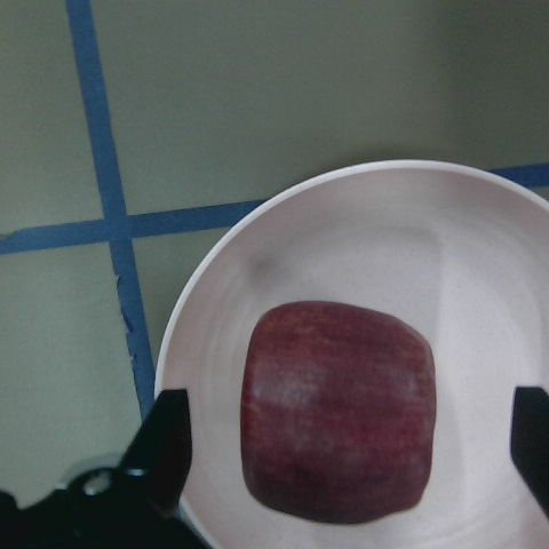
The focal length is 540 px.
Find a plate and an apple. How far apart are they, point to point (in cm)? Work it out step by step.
Plate: pixel (451, 248), depth ≈ 22.7 cm
Apple: pixel (339, 391), depth ≈ 16.2 cm
Difference across the image ≈ 6.9 cm
Depth difference = 22.7 - 16.2 = 6.5 cm
Distance = sqrt(difference across the image^2 + depth difference^2) = sqrt(6.9^2 + 6.5^2) = 9.5 cm
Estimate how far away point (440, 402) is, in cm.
24.4
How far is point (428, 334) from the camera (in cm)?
23.7
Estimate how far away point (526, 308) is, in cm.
23.3
